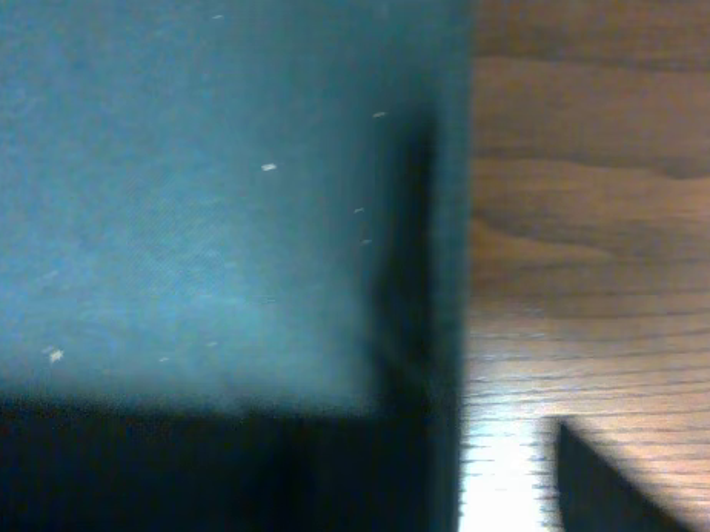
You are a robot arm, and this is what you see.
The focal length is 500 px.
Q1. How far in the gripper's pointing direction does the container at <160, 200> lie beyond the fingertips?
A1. About 5.5 cm along the axis.

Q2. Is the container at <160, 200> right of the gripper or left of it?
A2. Left, I think.

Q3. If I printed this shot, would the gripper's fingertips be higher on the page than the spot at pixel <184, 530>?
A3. Yes.

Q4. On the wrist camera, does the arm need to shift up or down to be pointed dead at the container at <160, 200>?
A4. That's a move up.

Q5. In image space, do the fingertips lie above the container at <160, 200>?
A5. No.

